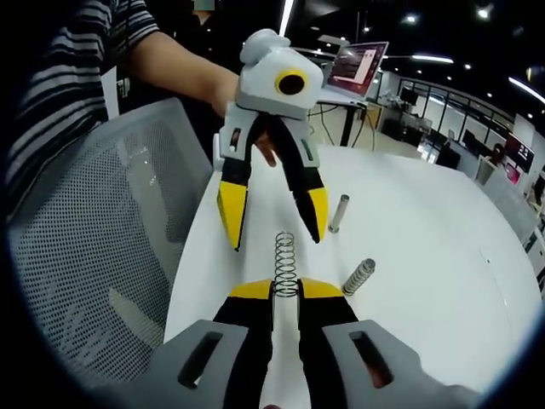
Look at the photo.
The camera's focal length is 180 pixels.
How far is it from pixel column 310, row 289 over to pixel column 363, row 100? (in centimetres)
Around 58.1 centimetres.

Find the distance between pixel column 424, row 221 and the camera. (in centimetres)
Close to 27.7 centimetres.

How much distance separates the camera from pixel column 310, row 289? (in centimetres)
Roughly 9.3 centimetres from the viewpoint.

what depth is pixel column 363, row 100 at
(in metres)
Roughly 0.463 metres from the viewpoint.

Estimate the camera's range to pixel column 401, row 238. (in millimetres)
It's roughly 242 millimetres from the lens.

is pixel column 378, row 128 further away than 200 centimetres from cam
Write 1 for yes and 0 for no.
1

